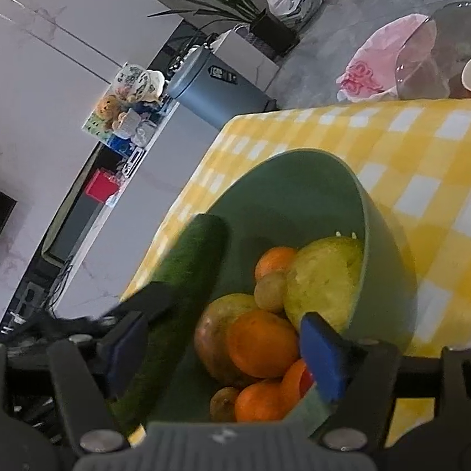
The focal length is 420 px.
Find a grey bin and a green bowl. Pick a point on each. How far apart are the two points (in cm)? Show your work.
Grey bin: pixel (207, 86), depth ~ 150.2 cm
Green bowl: pixel (296, 199), depth ~ 26.7 cm
Difference across the image ~ 51.4 cm
Depth difference = 150.2 - 26.7 = 123.5 cm
Distance = sqrt(difference across the image**2 + depth difference**2) = sqrt(51.4**2 + 123.5**2) = 133.8 cm
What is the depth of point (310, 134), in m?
0.412
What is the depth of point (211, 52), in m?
1.508
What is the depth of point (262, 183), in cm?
27.8
